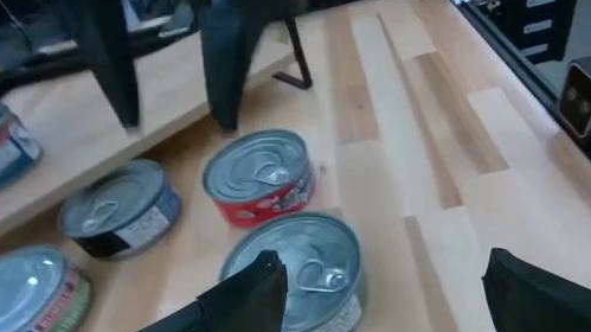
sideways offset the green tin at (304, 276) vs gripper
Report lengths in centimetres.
Left 3.6 centimetres.
